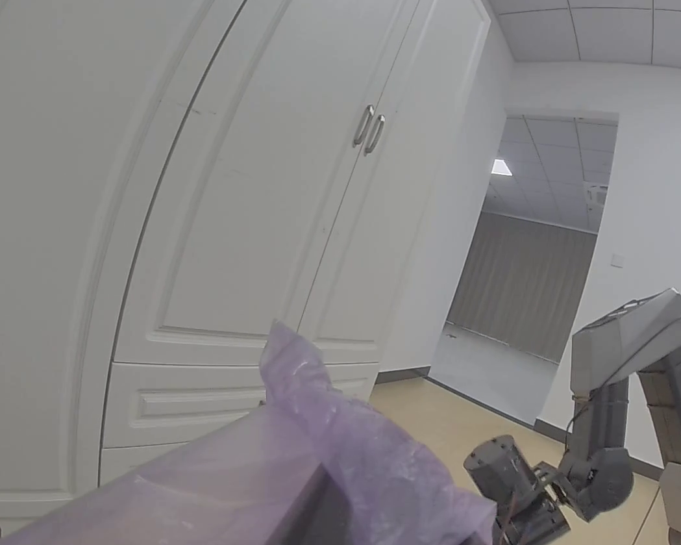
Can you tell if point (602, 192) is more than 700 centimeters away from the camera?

no

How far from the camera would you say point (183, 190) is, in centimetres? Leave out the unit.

52.9

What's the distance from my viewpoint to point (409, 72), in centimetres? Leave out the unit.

81.4

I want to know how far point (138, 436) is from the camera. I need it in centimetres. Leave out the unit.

57.1

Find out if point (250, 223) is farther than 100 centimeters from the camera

no

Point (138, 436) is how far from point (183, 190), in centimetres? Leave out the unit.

47.4

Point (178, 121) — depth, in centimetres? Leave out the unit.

48.7

